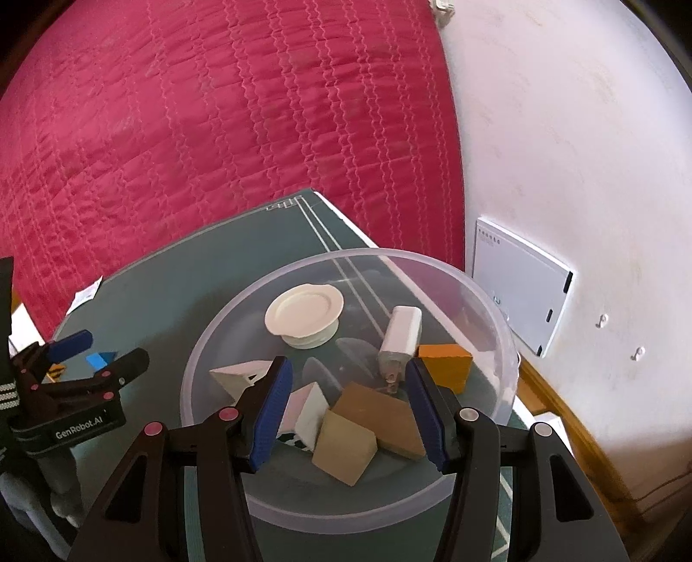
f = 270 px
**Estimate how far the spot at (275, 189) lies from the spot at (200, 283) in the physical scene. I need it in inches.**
I'd say 15in.

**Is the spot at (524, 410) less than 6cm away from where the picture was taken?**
No

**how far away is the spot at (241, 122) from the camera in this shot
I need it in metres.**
About 0.51m from the camera.

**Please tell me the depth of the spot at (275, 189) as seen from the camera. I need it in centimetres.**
Roughly 62cm.

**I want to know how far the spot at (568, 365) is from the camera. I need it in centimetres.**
57cm.

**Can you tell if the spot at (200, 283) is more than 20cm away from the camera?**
Yes

